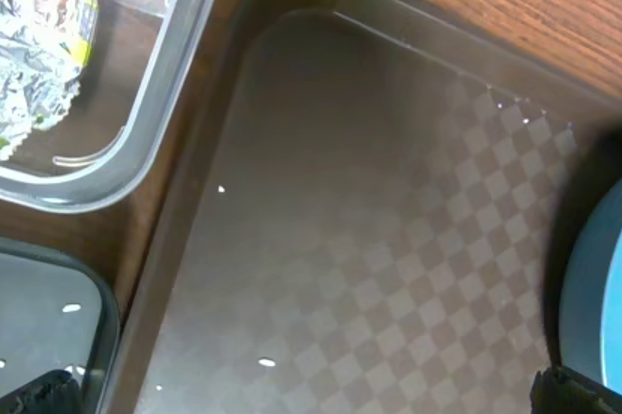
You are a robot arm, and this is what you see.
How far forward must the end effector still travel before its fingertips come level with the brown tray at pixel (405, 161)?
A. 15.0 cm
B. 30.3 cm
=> A
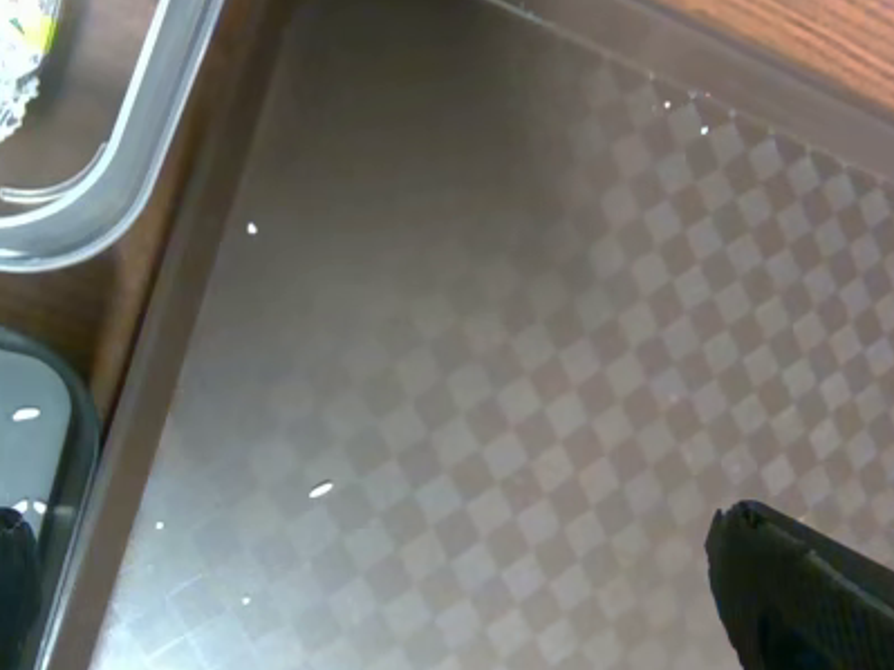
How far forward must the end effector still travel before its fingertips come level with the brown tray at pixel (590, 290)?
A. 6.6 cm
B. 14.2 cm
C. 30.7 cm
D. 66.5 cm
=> B
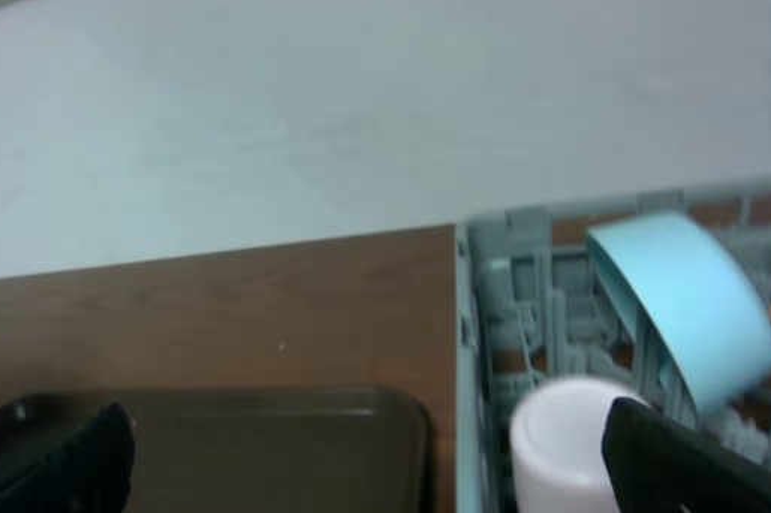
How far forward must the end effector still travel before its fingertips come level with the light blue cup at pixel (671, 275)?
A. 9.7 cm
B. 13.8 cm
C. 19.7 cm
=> B
